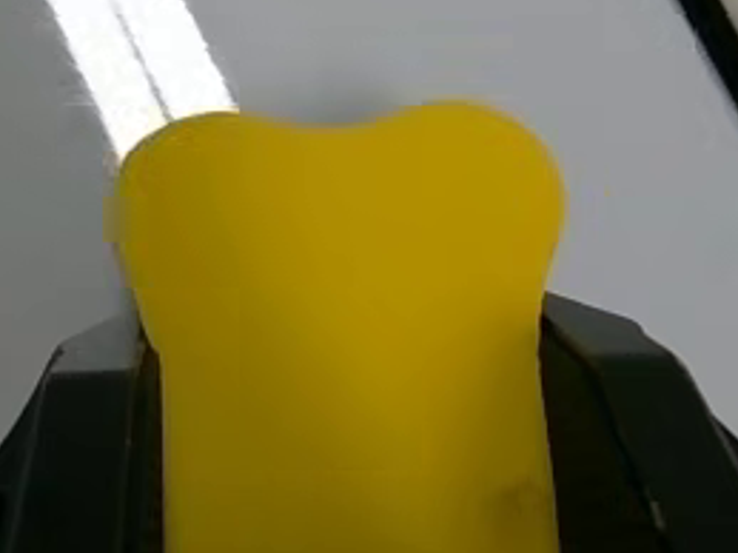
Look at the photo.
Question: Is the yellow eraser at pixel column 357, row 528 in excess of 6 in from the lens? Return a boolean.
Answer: False

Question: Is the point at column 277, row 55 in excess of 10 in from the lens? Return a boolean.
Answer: False

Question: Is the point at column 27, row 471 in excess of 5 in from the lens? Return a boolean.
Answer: False

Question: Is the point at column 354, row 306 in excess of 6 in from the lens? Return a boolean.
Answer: False

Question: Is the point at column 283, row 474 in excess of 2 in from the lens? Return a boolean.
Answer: True

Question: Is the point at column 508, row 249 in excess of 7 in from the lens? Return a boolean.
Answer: False

